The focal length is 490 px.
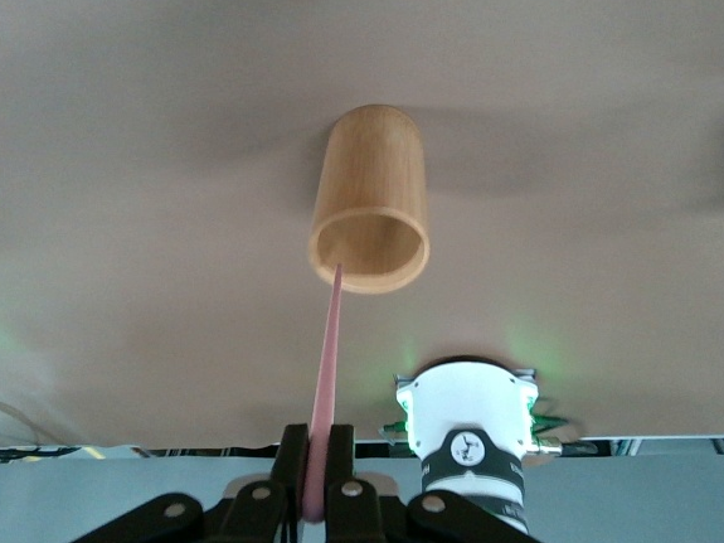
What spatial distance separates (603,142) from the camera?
0.396 metres

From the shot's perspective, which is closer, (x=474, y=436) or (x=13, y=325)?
(x=474, y=436)

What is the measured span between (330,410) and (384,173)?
19.7cm

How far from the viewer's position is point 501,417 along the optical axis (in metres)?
0.585

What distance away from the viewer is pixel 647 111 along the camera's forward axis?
0.373 meters

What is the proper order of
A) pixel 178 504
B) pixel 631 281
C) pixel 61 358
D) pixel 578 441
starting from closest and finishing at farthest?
1. pixel 178 504
2. pixel 631 281
3. pixel 61 358
4. pixel 578 441

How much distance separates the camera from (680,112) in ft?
1.221

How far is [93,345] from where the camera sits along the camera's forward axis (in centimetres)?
68.2

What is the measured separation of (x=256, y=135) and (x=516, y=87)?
21.3 centimetres

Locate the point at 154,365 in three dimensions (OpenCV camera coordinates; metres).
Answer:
(-0.307, 0.140, 0.712)

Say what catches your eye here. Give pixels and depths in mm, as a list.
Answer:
- holder (372, 203): 304 mm
- chopstick (325, 382): 185 mm

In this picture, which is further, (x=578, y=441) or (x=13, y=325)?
(x=578, y=441)

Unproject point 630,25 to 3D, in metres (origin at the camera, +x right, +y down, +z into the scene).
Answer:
(0.181, -0.166, 0.330)

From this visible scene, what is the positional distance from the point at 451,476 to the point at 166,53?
19.49 inches

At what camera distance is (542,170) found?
419 mm

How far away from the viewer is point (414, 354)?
640 mm

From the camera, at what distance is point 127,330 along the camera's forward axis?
25.51 inches

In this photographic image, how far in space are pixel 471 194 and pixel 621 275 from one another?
0.193 m
